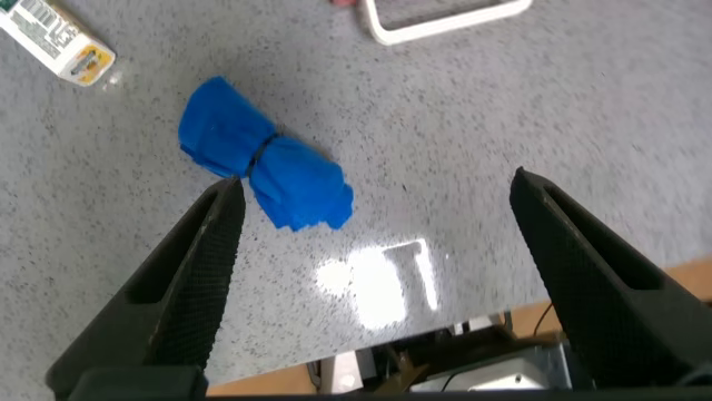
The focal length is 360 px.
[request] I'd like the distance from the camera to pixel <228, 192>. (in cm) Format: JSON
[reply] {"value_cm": 10.5}
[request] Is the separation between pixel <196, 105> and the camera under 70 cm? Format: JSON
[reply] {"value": true}
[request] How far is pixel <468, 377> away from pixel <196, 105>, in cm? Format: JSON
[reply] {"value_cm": 42.8}
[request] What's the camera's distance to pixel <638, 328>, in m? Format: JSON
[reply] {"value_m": 0.068}
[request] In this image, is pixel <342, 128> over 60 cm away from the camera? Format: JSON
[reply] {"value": false}
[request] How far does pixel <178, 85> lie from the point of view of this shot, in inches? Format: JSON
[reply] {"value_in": 13.3}
